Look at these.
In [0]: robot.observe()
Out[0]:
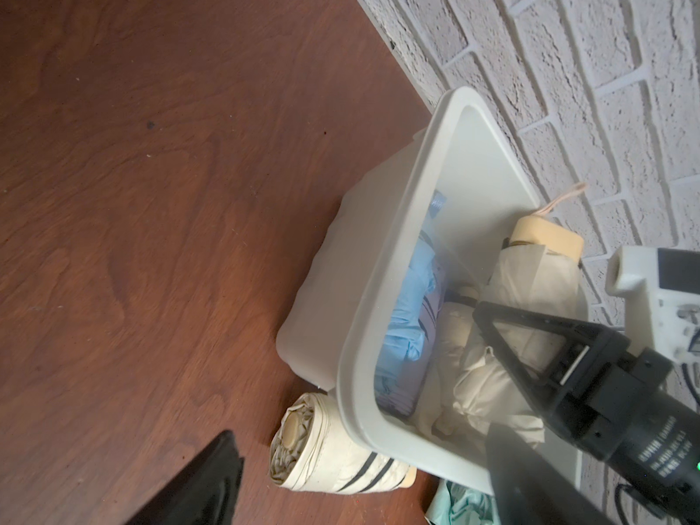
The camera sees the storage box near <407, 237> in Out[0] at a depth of fourteen centimetres.
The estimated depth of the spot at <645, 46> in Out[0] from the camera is thirty centimetres.
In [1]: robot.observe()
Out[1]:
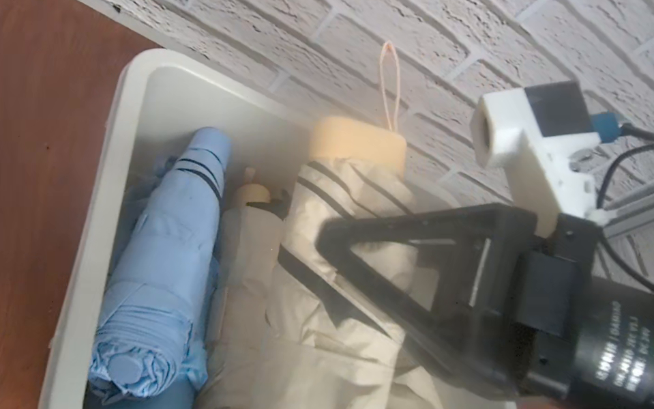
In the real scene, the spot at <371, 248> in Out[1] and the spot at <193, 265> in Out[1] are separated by nine centimetres, point to point.
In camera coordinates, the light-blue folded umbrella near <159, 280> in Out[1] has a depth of twenty centimetres.
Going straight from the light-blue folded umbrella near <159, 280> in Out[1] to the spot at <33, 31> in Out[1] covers thirty centimetres.
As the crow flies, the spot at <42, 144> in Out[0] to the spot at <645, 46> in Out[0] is fifty-three centimetres.
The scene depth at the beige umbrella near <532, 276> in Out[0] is twenty-three centimetres.
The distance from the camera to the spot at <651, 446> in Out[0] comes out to sixteen centimetres.
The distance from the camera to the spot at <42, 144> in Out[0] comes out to eighteen centimetres.
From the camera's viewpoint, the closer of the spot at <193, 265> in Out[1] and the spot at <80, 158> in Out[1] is the spot at <193, 265> in Out[1].
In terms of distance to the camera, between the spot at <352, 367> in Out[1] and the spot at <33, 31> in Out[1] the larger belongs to the spot at <33, 31> in Out[1].
